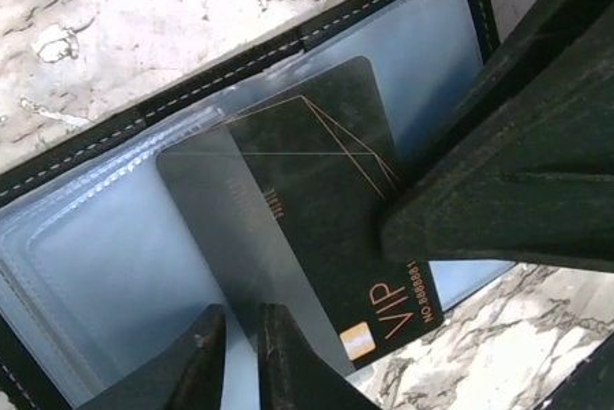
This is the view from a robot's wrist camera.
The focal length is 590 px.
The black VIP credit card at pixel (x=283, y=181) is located 35 mm from the end effector's fingertips.
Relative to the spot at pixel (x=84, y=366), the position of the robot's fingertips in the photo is higher.
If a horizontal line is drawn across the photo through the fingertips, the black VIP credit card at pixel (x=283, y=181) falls above it.
